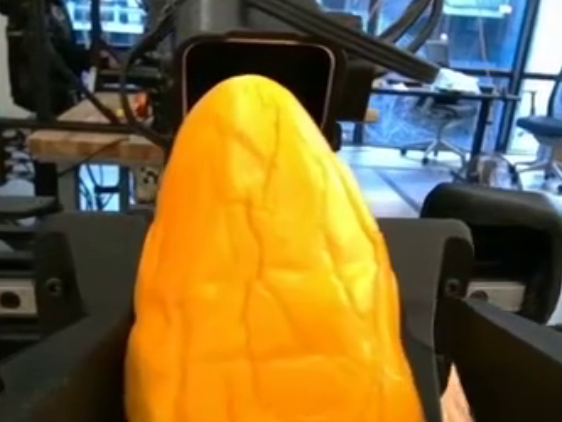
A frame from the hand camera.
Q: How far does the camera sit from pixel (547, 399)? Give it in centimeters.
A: 7.9 centimeters.
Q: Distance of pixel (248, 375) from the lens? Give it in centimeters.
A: 7.2 centimeters.
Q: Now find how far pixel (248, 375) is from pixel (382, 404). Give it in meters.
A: 0.018 meters.
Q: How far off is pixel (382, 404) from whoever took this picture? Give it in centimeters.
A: 7.3 centimeters.
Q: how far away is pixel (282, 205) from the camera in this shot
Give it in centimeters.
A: 8.1 centimeters.
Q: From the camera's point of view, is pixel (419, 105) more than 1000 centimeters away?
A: No.
